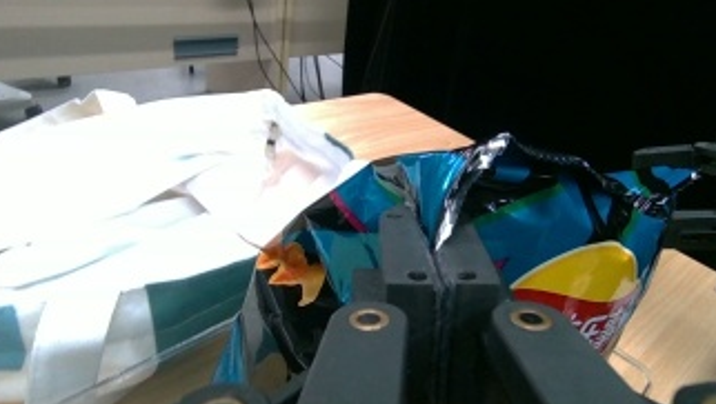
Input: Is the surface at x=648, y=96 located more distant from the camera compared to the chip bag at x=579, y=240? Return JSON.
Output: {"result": true}
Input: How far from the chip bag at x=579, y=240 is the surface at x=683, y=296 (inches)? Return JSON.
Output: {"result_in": 15.6}
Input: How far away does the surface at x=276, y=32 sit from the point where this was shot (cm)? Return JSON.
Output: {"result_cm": 162.2}
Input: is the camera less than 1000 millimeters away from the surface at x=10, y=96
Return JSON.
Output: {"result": false}
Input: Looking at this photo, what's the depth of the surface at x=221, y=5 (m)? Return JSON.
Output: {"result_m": 1.464}
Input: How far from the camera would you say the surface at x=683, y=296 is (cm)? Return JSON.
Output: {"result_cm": 42.4}
